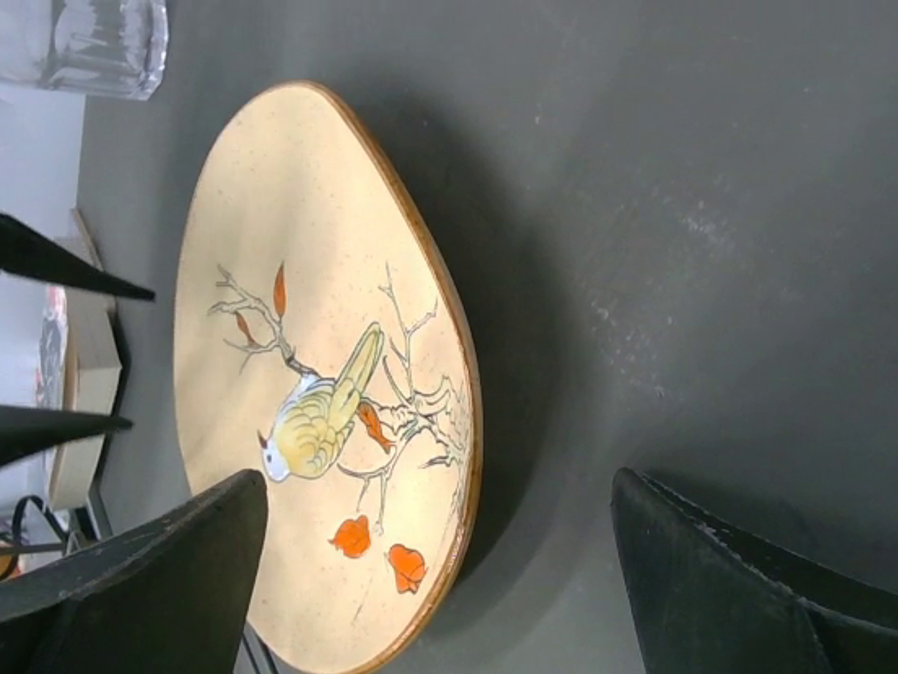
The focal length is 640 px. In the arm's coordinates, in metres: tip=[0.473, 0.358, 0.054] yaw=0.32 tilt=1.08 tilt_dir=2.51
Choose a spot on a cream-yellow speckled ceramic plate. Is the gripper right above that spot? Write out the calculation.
Cream-yellow speckled ceramic plate: at (329, 378)
Going straight down, the gripper lands at: (473, 476)
Error right in the picture ~ -0.089 m
Error up in the picture ~ 0.020 m
Picture right, in the arm's axes = (cos(yaw), sin(yaw)) = (cos(0.32), sin(0.32)) = (0.949, 0.315)
Picture up, in the arm's axes = (-sin(yaw), cos(yaw)) = (-0.315, 0.949)
Move = error right * picture right + error up * picture up = -0.089 * (0.949, 0.315) + 0.020 * (-0.315, 0.949) = (-0.091, -0.009) m
Goal = tip + move = (0.473, 0.358) + (-0.091, -0.009) = (0.382, 0.349) m
Distance to move = sqrt((-0.091)**2 + (-0.009)**2) = 0.091 m
Lined up (within 0.02 m)? 0.091 >= 0.02, so no
